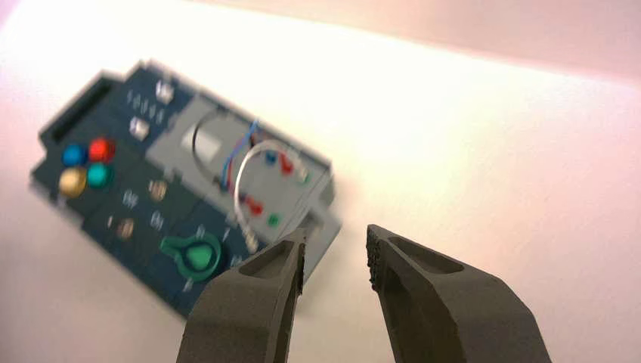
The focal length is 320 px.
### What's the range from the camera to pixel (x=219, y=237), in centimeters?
34.2 centimeters

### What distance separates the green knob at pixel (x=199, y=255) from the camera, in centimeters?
31.5 centimeters

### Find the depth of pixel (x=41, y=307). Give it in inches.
16.4 inches

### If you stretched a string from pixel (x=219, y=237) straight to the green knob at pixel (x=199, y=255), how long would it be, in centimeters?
3.2 centimeters

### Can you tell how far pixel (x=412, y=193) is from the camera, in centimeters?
43.2 centimeters

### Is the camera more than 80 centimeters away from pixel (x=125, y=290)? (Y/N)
N

